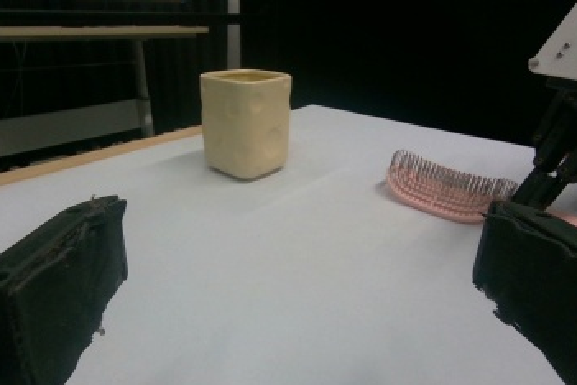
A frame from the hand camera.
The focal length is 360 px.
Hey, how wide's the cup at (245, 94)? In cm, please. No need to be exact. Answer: 10
